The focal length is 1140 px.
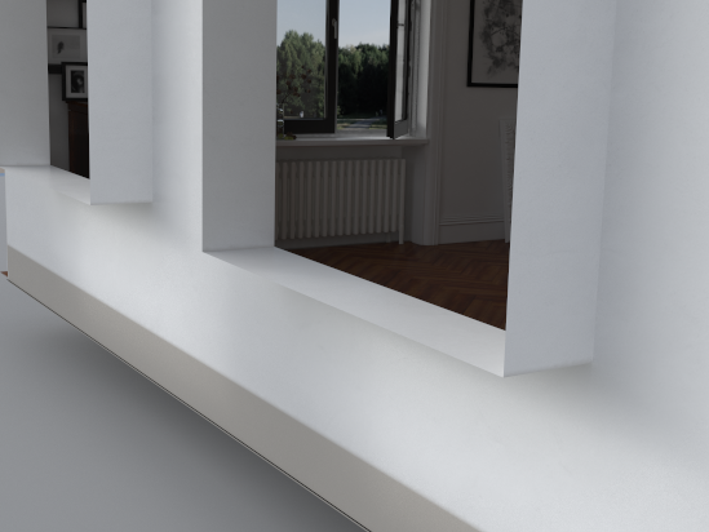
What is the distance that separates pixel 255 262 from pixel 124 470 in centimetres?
192

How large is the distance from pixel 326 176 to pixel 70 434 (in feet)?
12.1

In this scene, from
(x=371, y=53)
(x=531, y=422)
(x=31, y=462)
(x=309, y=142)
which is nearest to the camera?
(x=531, y=422)

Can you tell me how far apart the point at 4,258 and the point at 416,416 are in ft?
25.5

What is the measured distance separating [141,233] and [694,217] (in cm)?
364

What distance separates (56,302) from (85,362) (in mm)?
557

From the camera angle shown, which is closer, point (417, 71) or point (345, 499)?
point (345, 499)

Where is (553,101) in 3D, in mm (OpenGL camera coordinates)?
(482, 400, -2747)

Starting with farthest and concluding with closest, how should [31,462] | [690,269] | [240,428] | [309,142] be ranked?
[309,142] → [31,462] → [240,428] → [690,269]

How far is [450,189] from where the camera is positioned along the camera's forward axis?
32.0ft

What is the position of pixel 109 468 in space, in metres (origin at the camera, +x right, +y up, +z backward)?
(-1.18, -0.98, -5.70)

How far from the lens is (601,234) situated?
2907 mm

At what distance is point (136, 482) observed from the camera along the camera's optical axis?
18.1 feet

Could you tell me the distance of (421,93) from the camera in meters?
9.52

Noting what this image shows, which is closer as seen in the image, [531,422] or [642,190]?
[642,190]

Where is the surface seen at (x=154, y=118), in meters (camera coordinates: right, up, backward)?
(-0.93, 0.70, -5.51)

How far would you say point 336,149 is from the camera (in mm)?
9552

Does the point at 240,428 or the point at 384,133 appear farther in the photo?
the point at 384,133

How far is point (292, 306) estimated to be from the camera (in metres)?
4.44

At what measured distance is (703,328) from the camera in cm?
263

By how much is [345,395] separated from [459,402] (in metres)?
0.71

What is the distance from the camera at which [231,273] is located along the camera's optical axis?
4.89 m

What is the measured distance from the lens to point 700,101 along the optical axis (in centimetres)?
258
